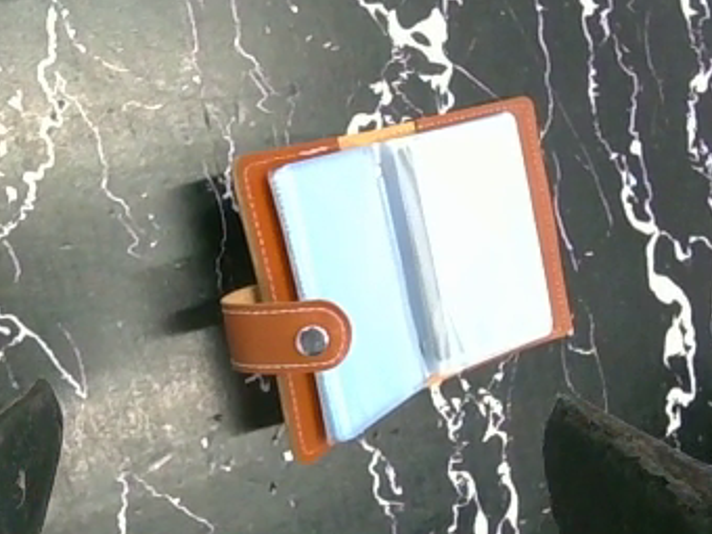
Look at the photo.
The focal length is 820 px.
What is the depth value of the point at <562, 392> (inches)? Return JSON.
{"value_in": 14.6}

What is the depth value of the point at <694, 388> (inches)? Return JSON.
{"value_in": 16.4}

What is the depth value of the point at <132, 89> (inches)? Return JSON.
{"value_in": 10.7}

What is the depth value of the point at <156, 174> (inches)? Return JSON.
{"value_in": 10.9}

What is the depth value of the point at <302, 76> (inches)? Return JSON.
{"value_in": 12.0}

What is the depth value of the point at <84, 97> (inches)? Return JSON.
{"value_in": 10.4}

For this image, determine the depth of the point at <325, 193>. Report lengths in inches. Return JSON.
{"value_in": 10.8}

